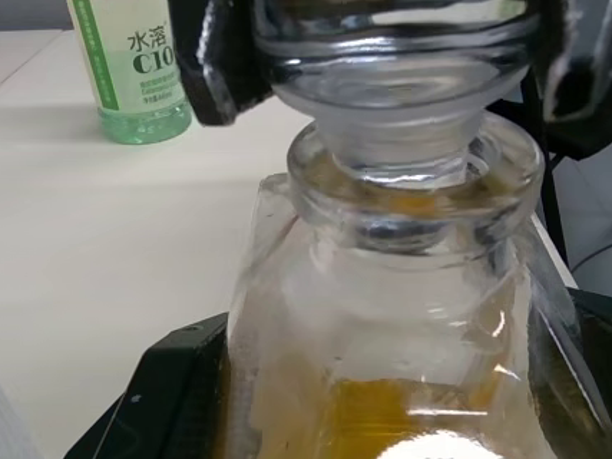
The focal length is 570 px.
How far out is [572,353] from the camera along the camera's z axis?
73mm

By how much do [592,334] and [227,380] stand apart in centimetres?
5.1

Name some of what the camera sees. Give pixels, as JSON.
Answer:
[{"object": "clear glass stopper", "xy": [386, 23]}]

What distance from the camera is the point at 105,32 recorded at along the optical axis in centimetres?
36.1

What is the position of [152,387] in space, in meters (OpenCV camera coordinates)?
(-0.018, 0.019, 0.068)

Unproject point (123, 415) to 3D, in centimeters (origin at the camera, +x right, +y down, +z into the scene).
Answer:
(-2.1, 2.1, 6.5)

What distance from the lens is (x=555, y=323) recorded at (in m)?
0.076

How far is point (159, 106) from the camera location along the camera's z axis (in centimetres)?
38.8

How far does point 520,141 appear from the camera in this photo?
0.082 m

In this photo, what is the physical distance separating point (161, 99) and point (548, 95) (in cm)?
35.8

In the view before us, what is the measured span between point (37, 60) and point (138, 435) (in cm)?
56.8

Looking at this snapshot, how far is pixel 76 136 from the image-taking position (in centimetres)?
40.7

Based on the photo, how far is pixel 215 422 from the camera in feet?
0.240

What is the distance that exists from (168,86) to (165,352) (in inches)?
13.43

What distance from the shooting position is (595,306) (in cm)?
7.6
